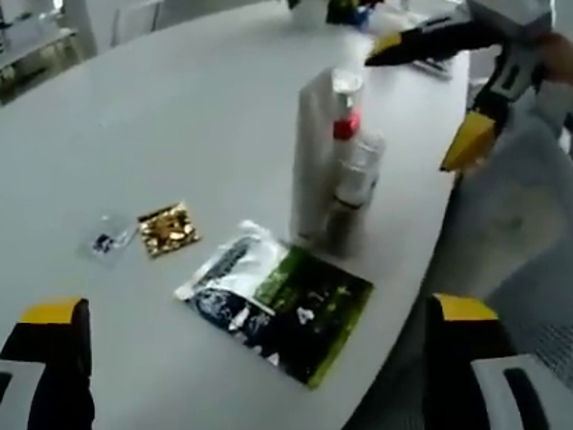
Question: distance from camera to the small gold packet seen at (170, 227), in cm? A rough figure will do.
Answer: around 33 cm

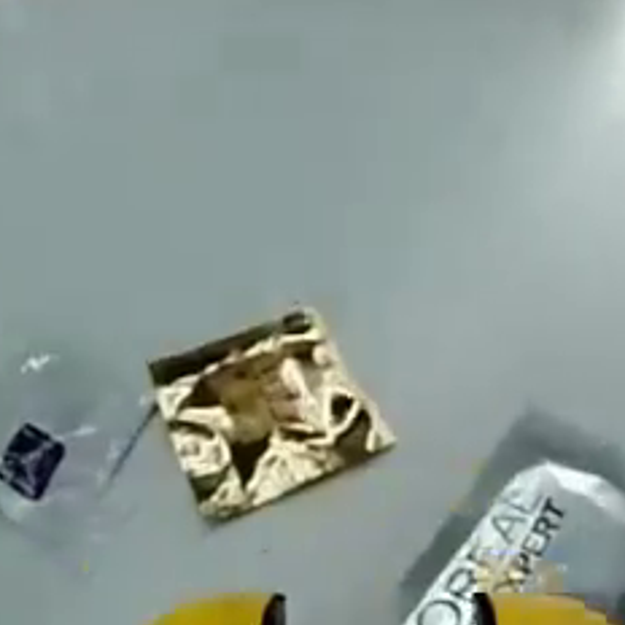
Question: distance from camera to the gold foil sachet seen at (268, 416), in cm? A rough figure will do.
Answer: around 18 cm

